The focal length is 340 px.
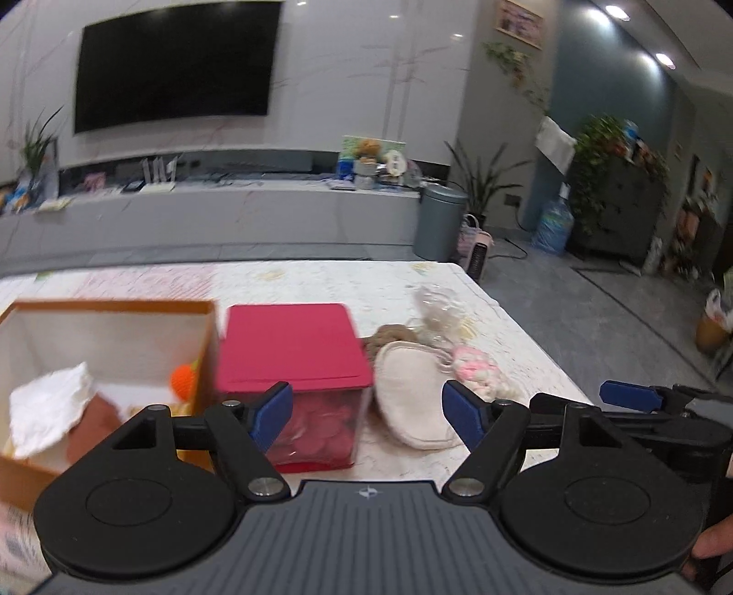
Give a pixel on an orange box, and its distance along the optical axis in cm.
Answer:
(115,305), 28.6 cm

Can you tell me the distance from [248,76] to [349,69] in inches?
21.71

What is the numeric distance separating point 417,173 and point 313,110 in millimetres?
716

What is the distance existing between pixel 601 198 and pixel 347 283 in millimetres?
2537

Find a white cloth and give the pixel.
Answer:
[51, 412]

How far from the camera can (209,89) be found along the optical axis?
133.6cm

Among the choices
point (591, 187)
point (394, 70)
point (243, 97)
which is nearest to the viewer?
point (243, 97)

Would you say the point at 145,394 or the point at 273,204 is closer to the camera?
the point at 145,394

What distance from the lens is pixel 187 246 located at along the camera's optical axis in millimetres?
1599

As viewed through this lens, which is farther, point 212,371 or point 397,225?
point 397,225

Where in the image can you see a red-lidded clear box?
(293, 343)

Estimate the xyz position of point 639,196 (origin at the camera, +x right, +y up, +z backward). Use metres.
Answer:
(2.430, 0.982, -2.217)

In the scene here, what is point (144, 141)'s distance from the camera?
1.42 m

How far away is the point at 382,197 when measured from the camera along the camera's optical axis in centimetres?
177.2

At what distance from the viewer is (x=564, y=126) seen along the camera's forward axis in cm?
204.4

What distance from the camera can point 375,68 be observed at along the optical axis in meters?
1.58

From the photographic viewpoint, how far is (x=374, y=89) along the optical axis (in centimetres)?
164.9

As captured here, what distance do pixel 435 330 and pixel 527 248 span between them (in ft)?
7.26

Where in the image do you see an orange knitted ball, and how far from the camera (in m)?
(183,377), 0.310 m

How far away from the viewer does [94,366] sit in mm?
309

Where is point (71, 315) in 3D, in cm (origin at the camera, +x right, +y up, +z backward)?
(-32.5, -1.0, -27.3)
